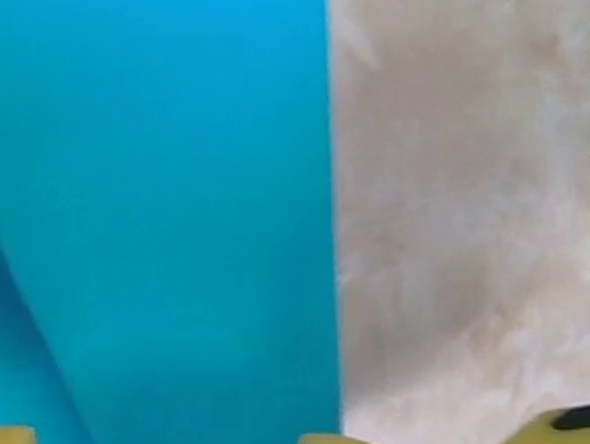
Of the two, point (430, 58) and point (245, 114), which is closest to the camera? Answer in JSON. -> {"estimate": "point (245, 114)"}
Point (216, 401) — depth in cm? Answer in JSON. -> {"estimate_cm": 16.5}
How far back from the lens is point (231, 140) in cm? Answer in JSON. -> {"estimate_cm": 16.6}
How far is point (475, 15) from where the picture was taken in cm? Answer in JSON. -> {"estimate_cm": 22.7}
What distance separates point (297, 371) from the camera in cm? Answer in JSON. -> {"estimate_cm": 18.1}
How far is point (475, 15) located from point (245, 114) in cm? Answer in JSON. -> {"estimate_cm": 9.0}
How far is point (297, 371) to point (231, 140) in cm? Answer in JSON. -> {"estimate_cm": 5.3}
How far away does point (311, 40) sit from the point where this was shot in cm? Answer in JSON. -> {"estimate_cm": 18.3}
